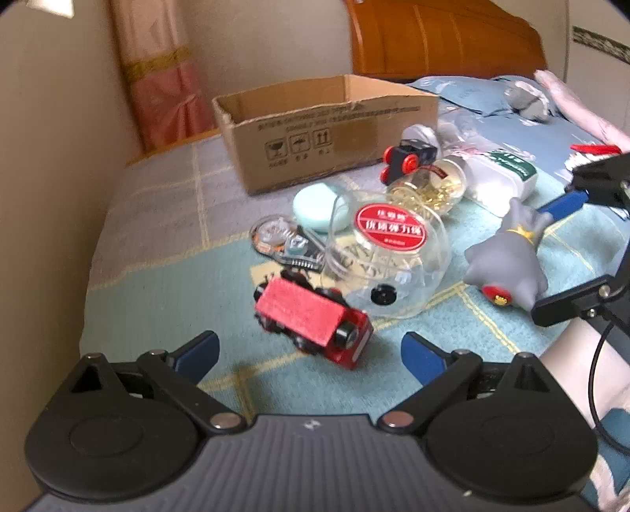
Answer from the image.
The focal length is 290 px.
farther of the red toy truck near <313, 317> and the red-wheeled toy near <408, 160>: The red-wheeled toy
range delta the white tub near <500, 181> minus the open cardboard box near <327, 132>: -0.050 meters
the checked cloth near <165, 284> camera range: 0.209 meters
